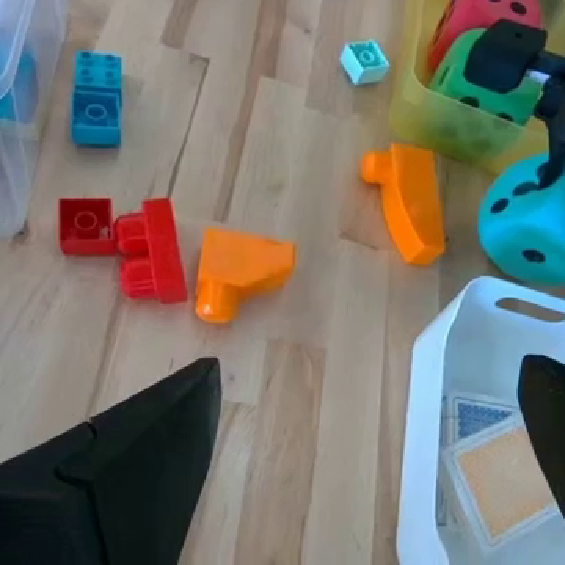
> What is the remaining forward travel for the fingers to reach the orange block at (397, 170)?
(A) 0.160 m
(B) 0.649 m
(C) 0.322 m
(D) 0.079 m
C
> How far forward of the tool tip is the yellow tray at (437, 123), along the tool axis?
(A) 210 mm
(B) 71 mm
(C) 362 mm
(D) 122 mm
C
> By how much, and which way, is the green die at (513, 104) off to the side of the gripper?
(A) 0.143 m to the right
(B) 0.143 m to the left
A
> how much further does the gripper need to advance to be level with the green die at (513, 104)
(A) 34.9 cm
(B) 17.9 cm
A
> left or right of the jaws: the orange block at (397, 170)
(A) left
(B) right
B
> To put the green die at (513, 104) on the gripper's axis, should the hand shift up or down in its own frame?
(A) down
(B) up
B
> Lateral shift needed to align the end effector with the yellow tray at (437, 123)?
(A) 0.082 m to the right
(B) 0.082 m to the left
A
